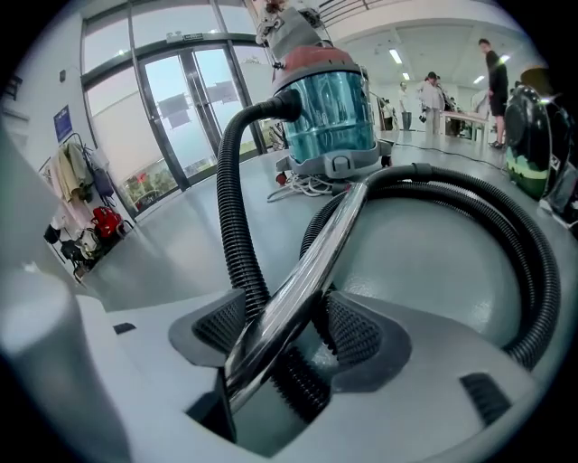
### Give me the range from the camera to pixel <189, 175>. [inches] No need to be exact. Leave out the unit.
75

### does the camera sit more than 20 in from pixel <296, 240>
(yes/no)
no

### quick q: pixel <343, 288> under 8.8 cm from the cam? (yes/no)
no

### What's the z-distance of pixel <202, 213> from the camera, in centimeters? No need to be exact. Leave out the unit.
59

